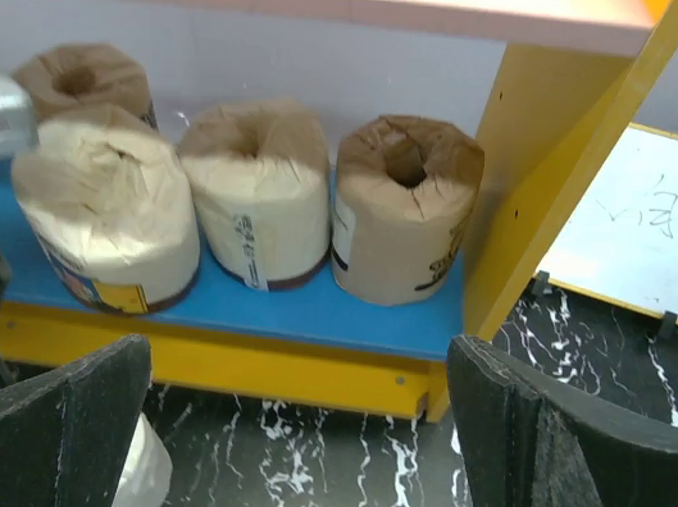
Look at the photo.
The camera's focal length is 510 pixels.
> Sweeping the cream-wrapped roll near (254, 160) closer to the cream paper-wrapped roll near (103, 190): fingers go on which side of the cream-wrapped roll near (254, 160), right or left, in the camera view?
right
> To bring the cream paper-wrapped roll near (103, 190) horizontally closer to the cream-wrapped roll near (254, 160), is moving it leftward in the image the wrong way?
yes
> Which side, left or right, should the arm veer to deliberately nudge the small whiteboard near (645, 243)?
right
